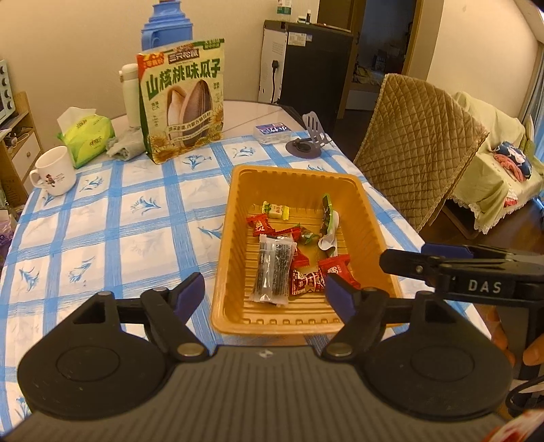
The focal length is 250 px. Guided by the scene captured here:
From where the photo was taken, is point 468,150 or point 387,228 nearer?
point 387,228

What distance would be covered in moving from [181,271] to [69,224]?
10.06 inches

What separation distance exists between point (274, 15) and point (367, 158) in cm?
79.7

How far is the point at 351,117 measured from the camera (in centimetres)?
287.9

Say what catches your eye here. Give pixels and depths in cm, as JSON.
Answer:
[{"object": "tissue pack", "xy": [87, 134], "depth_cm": 47.9}, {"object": "tray", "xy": [235, 211], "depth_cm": 33.6}, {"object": "phone stand", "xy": [311, 136], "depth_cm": 53.6}, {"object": "mug", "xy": [54, 172], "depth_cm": 37.6}, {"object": "chair", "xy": [418, 146], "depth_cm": 73.4}, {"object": "desk", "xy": [102, 218], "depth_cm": 38.6}]

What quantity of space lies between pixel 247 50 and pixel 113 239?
1080 mm

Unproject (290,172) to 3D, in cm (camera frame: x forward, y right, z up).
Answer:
(41.2, 4.2, 7.0)

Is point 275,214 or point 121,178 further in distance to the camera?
point 121,178

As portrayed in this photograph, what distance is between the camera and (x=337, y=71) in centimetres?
90.9

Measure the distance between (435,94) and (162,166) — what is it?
0.840m

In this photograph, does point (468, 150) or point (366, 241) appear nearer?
point (366, 241)

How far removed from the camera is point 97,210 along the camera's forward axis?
0.398 meters

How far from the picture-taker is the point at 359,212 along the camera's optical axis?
0.379 metres

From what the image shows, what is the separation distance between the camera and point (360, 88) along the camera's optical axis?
2811 millimetres

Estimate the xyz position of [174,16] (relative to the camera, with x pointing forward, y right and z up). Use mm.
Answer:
(415, -206, 450)

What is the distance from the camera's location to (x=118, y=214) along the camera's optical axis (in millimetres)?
396

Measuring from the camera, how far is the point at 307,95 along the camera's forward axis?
954 millimetres

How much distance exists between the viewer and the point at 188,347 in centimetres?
6.0
